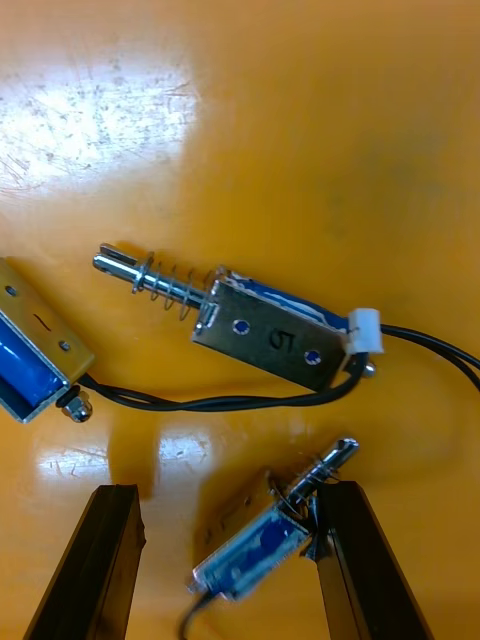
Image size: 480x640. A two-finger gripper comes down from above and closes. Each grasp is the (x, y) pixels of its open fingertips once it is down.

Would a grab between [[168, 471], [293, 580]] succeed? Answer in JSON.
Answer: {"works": true}

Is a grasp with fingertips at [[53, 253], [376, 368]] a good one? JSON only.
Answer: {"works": true}

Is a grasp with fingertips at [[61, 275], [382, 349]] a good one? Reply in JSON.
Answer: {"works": true}

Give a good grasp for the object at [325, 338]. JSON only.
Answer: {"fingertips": [[190, 450], [236, 215]]}

